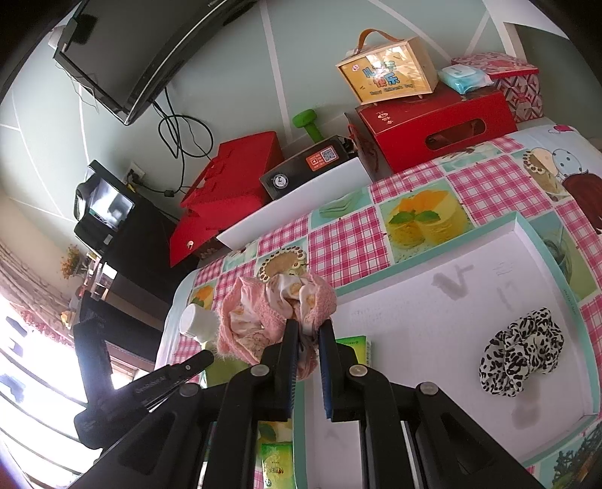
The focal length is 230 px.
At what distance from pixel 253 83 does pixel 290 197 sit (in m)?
0.400

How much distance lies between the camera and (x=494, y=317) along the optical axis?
159 millimetres

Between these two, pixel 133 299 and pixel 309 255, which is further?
pixel 133 299

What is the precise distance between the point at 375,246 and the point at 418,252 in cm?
6.1

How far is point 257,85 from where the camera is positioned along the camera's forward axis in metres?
0.502

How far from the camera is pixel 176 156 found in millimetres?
631

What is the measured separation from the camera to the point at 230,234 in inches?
21.97

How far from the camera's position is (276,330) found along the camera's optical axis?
4.65 inches

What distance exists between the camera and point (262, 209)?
489 millimetres

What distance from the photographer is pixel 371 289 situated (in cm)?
25.7

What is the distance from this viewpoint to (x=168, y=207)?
860 millimetres

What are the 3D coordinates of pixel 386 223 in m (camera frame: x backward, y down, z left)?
(-0.303, -0.058, -0.112)

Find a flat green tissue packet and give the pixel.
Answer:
(356, 348)

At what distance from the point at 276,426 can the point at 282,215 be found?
1.305ft

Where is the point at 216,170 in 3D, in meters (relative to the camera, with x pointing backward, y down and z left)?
(-0.562, -0.258, 0.242)

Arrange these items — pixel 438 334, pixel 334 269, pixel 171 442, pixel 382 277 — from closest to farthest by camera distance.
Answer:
pixel 171 442, pixel 438 334, pixel 382 277, pixel 334 269

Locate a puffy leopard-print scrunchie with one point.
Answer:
(521, 356)

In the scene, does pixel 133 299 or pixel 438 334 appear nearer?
pixel 438 334

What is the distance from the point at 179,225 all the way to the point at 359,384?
0.845 m
